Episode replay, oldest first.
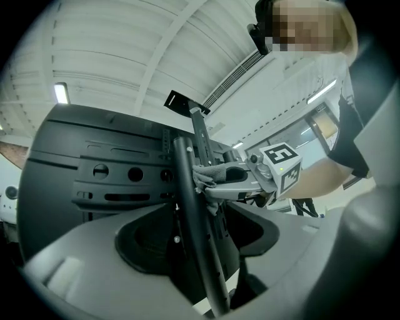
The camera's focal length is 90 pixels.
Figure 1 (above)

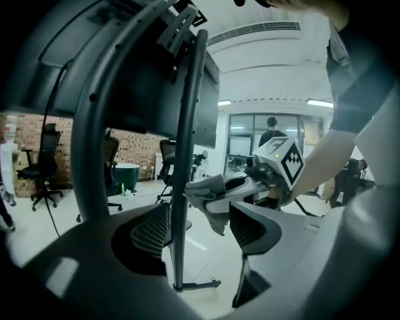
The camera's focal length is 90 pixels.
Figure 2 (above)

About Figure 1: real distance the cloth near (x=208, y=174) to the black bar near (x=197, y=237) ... 12 centimeters
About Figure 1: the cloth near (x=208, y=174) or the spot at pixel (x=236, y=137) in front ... the cloth near (x=208, y=174)
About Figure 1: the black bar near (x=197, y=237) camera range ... 14 centimeters
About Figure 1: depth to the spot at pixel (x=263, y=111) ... 215 centimeters
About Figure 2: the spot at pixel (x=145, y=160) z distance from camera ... 243 centimeters
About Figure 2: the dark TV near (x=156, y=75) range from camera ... 22 centimeters
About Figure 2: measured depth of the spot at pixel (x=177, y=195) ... 24 centimeters
